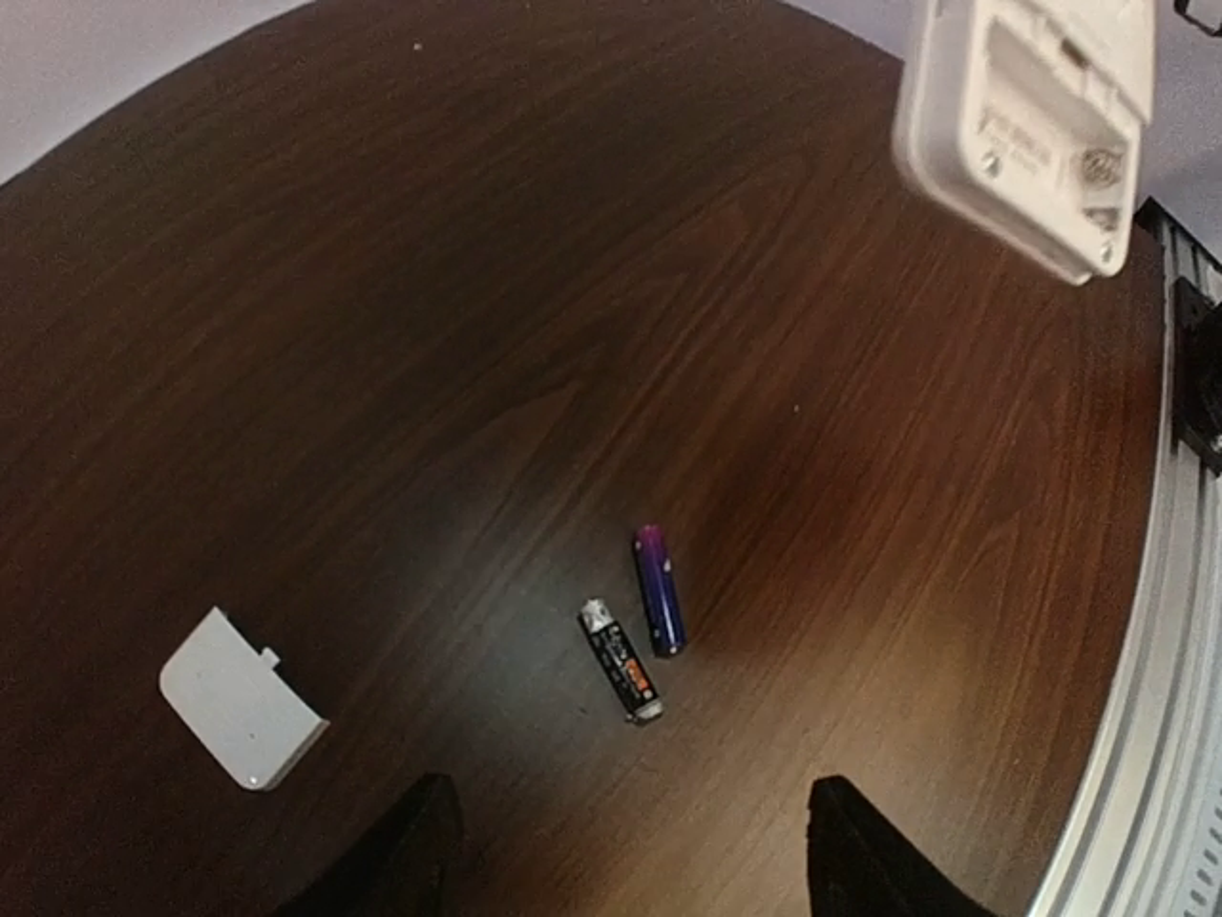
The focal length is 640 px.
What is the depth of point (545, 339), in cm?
25.7
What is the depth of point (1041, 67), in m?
0.071
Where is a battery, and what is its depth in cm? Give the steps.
Position in the image: (608, 640)
Edges: (588, 603), (651, 719)
Apparent size = √((651 - 588)² + (719 - 603)²) = 132 px
Real size ≈ 4.2 cm
Distance = focal length · real size / apparent size = 640 · 4.2 / 132 = 20.4 cm
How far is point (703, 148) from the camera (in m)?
0.335
